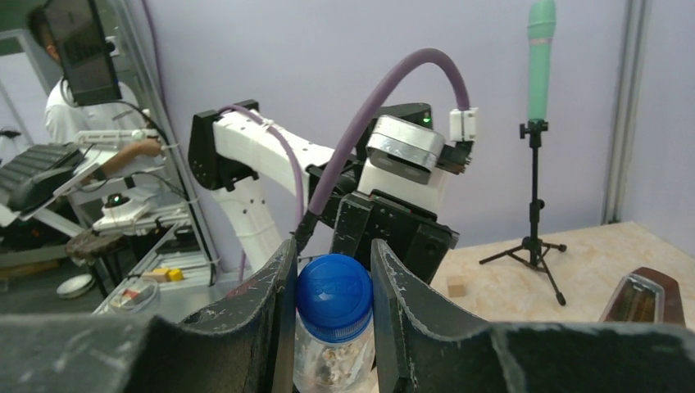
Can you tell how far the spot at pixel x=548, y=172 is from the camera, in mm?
850
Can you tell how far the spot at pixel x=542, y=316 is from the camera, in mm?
627
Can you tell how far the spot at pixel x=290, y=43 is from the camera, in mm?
736
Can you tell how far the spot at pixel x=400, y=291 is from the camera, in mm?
89
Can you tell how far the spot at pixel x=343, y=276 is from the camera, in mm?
102
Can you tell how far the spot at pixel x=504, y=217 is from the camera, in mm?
896
